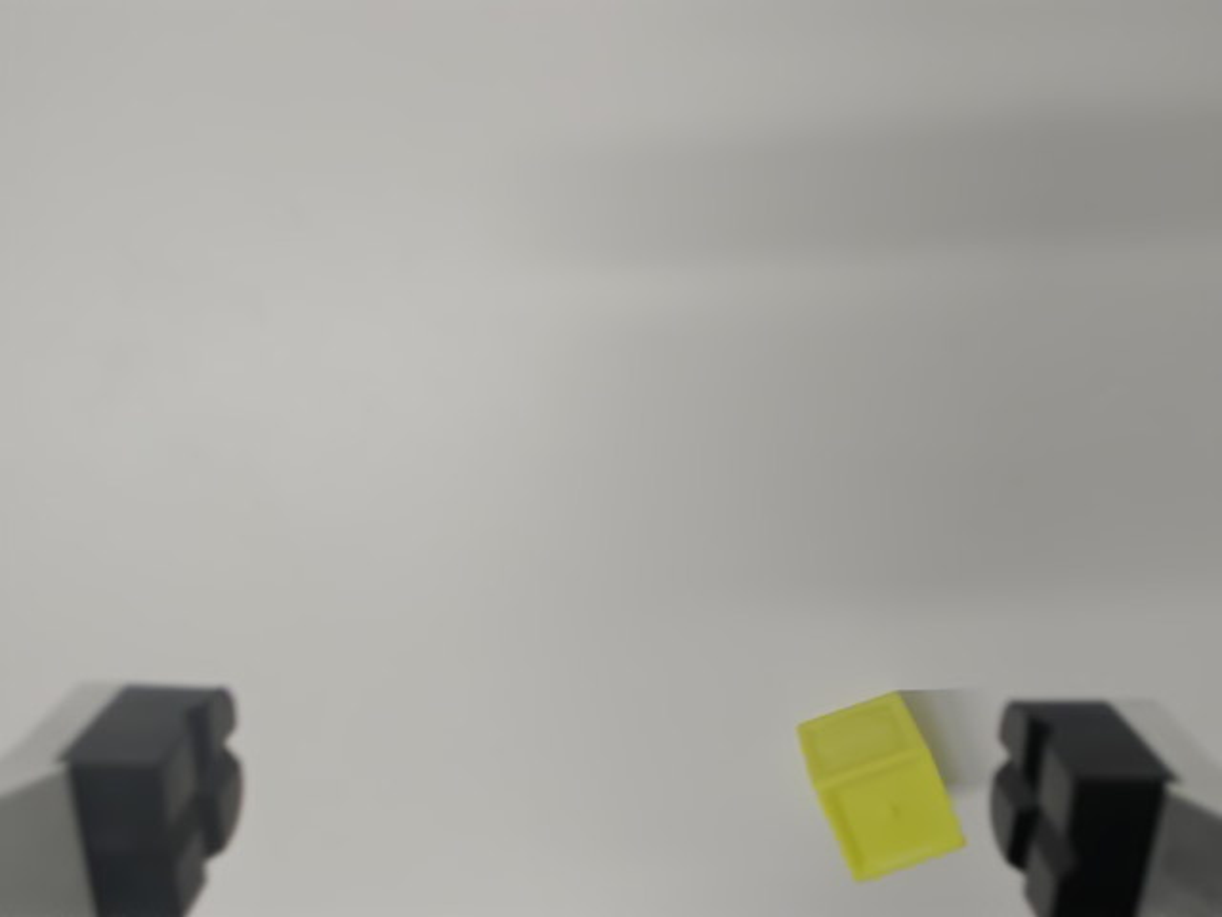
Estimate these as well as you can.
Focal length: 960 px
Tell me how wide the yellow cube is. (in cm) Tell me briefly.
Roughly 5.3 cm.
